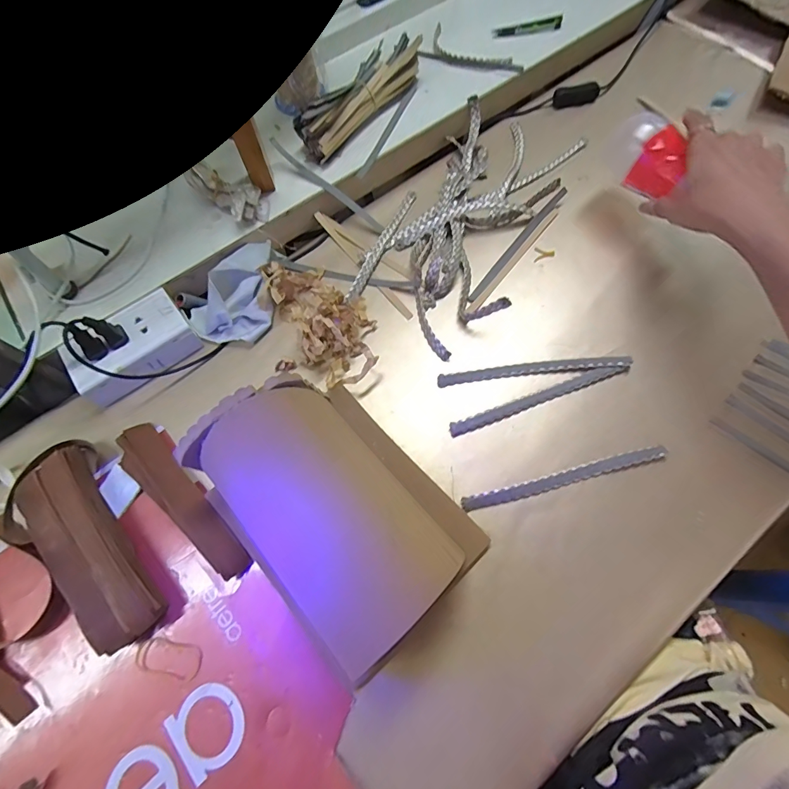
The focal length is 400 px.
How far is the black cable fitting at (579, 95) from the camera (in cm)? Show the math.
Edges: (551, 99), (601, 91)
True size ≈ 6.9 cm
Size in pixels = √((601 - 551)² + (99 - 91)²) = 51 px
Distance from the camera = focal length · true size / size in pixels = 400 · 6.9 / 51 = 54.1 cm
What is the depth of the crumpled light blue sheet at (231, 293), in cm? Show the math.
Edges: (250, 243), (250, 343)
True size ≈ 11.2 cm
Size in pixels = 343 - 243 = 100 px
Distance from the camera = focal length · true size / size in pixels = 400 · 11.2 / 100 = 44.8 cm
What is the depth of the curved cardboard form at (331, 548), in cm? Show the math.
Edges: (218, 403), (423, 616)
True size ≈ 23.4 cm
Size in pixels = √((423 - 218)² + (616 - 403)²) = 296 px
Distance from the camera = focal length · true size / size in pixels = 400 · 23.4 / 296 = 31.6 cm
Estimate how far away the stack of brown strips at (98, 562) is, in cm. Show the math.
Edges: (42, 462), (133, 643)
True size ≈ 17.9 cm
Size in pixels = √((133 - 42)² + (643 - 462)²) = 203 px
Distance from the camera = focal length · true size / size in pixels = 400 · 17.9 / 203 = 35.3 cm
